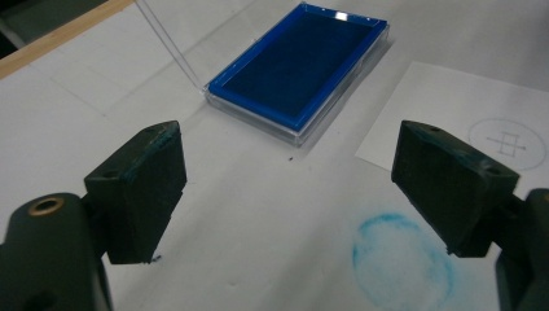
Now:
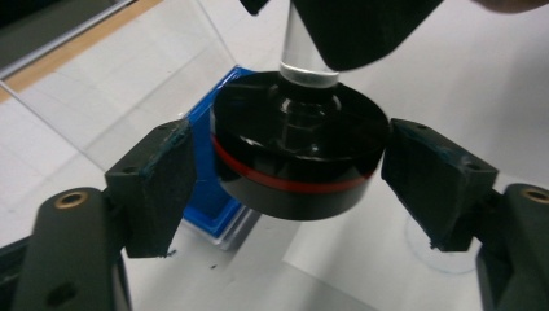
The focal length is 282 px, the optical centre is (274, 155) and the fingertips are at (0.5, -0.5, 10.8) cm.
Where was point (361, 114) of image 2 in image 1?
out of view
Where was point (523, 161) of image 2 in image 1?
out of view
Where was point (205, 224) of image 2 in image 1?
[285, 119]
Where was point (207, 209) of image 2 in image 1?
[288, 108]
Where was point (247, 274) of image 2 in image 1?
[322, 166]
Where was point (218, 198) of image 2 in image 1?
[299, 98]
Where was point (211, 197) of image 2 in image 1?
[292, 97]
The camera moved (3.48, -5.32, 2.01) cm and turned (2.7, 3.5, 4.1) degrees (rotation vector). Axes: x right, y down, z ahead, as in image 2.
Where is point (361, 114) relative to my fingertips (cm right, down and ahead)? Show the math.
Match in image 1: out of view, so can't triangulate
Depth by eye ≈ 9.3 cm
Right of the camera = (x - centre x) * depth / focal length = (361 - 274) * 9.3 / 282 = 2.9 cm
Down from the camera = (y - centre y) * depth / focal length = (114 - 155) * 9.3 / 282 = -1.4 cm
Offset = (right, down, depth) - fingertips = (2.9, -1.4, 9.3) - (0.5, -0.5, 10.8) = (2.4, -0.9, -1.5) cm
Between the fingers? maybe
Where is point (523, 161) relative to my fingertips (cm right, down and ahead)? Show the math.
Match in image 1: out of view, so can't triangulate
Depth by eye ≈ 17.3 cm
Right of the camera ≈ 15.5 cm
Down from the camera ≈ 0.3 cm
Offset = (right, down, depth) - fingertips = (15.5, 0.3, 17.3) - (0.5, -0.5, 10.8) = (15.0, 0.8, 6.5) cm
Between the fingers? no
